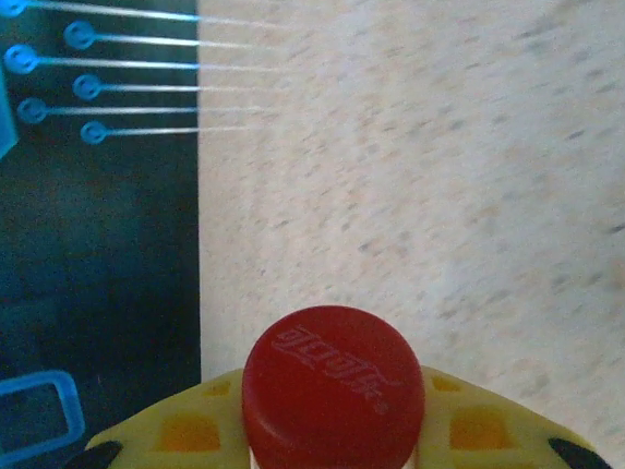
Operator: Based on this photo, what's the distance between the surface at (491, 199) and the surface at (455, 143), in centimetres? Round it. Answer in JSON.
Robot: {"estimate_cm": 2}
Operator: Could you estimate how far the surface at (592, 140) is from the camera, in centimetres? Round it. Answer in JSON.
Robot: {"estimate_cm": 9}
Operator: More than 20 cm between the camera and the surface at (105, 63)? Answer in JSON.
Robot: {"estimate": true}
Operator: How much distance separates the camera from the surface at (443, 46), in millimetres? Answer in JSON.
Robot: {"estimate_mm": 129}
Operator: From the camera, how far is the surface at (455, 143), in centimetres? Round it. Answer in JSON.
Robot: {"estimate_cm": 13}
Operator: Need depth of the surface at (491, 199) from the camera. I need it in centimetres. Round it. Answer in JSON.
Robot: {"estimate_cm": 12}
